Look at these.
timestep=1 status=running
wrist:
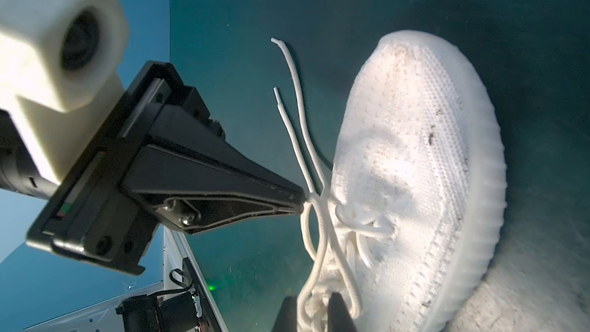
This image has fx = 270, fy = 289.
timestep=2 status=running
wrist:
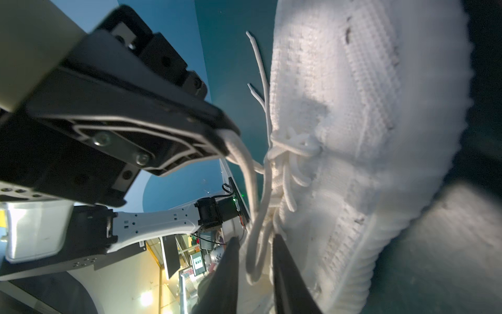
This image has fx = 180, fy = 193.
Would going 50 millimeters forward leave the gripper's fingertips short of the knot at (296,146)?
no
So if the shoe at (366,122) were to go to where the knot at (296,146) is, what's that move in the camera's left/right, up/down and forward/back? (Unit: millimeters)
left: 21 millimeters, down: 9 millimeters, forward: 28 millimeters
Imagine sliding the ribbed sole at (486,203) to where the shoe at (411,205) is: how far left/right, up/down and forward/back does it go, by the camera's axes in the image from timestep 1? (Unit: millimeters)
left: 29 millimeters, down: 3 millimeters, forward: 12 millimeters
